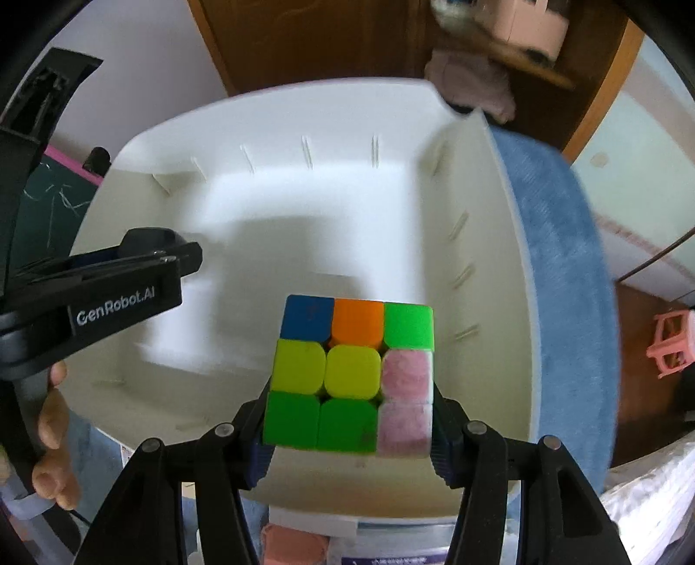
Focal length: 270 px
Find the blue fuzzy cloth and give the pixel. x=564, y=282
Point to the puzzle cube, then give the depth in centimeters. x=352, y=376, 8.1 centimetres
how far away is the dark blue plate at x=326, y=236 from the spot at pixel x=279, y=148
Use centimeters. I can't find the dark blue plate in this picture.
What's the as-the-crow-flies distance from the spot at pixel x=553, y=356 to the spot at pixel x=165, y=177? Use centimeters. The spot at pixel x=553, y=356 and the spot at pixel x=165, y=177 sit about 39.0 centimetres from each other.
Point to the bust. The camera can't see the bust from here.
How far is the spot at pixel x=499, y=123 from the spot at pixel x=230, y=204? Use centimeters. The actual distance between the spot at pixel x=499, y=123 and the spot at pixel x=230, y=204 is close to 81.1 centimetres.
